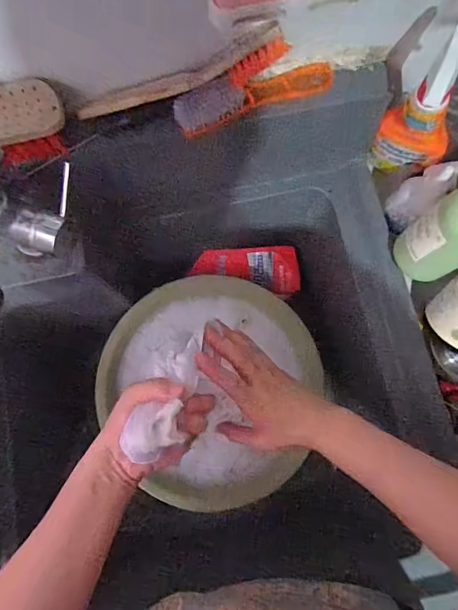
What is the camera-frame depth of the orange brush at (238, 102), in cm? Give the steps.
Edge pixels: (175, 119), (329, 65)
True size parallel to the image plane ≈ 18.7 cm
Size in the image = sqrt((329 - 175)^2 + (119 - 65)^2) = 163 px
Focal length ≈ 400 px
Depth = focal length * true size / size in the image = 400 * 18.7 / 163 = 45.9 cm
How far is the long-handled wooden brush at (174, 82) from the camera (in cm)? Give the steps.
Edge pixels: (81, 120), (275, 20)
True size parallel to the image plane ≈ 23.6 cm
Size in the image = sqrt((275 - 81)^2 + (120 - 20)^2) = 218 px
Depth = focal length * true size / size in the image = 400 * 23.6 / 218 = 43.3 cm
